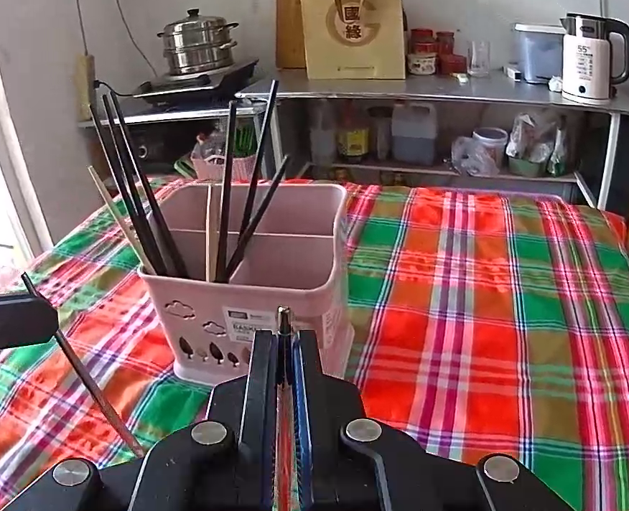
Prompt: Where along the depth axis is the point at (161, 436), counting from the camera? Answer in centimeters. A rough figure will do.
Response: 31 cm

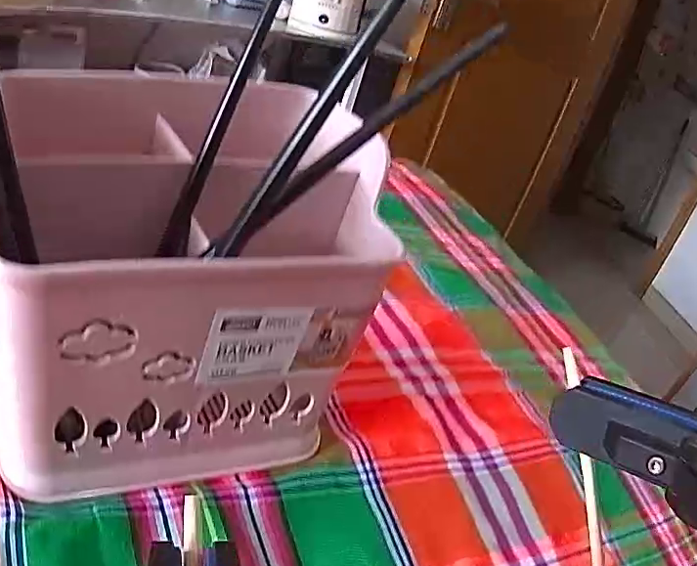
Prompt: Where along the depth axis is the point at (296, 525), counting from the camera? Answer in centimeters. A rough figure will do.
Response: 24 cm

